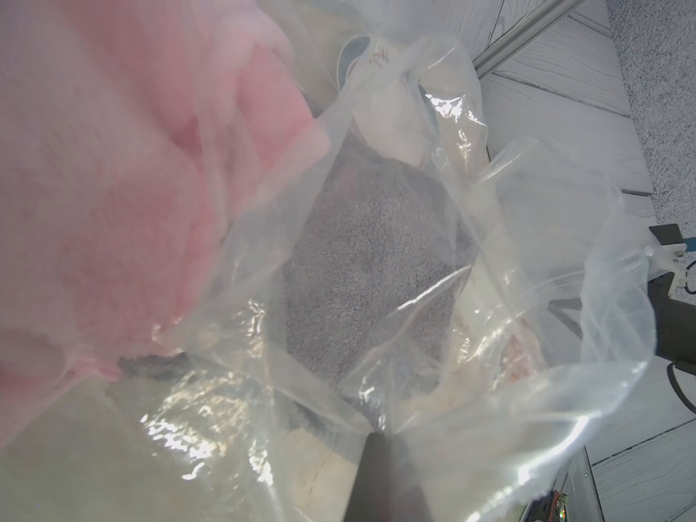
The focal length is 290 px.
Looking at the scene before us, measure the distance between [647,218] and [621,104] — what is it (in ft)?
0.628

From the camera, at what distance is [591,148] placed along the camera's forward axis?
0.499 meters

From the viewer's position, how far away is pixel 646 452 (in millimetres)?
541

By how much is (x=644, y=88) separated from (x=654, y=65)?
0.102 ft

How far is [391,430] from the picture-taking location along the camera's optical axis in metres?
0.179

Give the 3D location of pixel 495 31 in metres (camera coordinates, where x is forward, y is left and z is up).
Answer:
(0.514, -0.267, 0.387)

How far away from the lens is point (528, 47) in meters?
0.525

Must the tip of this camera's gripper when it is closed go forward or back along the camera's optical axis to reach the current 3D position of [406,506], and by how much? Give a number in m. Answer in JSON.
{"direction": "back", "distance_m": 0.032}

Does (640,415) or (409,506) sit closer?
(409,506)

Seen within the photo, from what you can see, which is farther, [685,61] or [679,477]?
[679,477]

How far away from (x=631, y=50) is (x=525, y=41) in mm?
167

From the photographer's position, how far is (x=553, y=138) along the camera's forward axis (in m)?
0.530

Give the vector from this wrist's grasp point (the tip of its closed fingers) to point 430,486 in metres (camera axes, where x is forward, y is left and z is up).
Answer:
(0.011, -0.023, -0.026)

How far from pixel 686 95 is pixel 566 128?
160mm

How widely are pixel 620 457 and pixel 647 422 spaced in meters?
0.097

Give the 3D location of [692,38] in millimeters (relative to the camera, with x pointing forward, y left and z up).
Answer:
(409, -525, 318)

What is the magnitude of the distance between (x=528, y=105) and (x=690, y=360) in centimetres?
47.8

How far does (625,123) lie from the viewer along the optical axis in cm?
47.3

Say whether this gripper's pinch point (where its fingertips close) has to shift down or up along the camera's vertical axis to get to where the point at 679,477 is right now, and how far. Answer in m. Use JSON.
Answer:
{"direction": "down", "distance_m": 0.354}

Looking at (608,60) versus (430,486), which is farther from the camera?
(608,60)

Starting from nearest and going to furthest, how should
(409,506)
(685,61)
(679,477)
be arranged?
(409,506), (685,61), (679,477)

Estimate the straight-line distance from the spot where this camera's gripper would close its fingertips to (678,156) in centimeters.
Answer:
67.4

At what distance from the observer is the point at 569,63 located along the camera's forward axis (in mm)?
497

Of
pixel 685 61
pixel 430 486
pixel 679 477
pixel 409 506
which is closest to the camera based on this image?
pixel 409 506

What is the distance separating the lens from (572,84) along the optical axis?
50.1 cm

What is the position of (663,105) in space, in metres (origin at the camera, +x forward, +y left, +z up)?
(0.442, -0.519, 0.241)

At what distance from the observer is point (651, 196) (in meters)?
0.469
